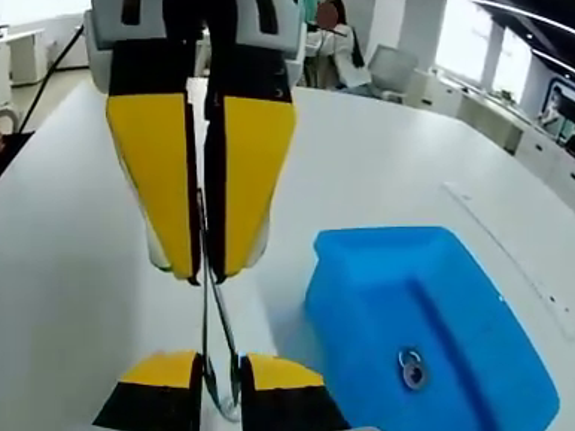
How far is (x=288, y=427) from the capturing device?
0.066m

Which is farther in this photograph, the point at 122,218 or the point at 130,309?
the point at 122,218

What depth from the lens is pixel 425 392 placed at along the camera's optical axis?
16.5cm

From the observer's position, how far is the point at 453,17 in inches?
148.68

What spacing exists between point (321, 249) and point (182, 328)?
93 millimetres

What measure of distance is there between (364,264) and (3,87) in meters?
3.716

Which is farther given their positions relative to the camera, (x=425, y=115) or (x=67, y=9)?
(x=67, y=9)

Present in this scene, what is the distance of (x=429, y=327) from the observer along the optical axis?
211mm

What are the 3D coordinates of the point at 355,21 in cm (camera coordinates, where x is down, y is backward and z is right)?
(-273.2, -387.5, 110.4)

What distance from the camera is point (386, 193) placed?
367mm

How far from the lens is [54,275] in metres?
0.169

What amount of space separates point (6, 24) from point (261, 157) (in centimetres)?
513.9

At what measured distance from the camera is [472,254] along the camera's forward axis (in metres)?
0.307

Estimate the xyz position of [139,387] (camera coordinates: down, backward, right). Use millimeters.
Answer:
(49, -72, -39)

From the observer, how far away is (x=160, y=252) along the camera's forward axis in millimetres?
72

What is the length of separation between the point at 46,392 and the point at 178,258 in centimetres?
13.1

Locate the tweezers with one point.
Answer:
(216, 294)

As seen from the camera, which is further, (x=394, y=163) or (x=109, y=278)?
(x=394, y=163)
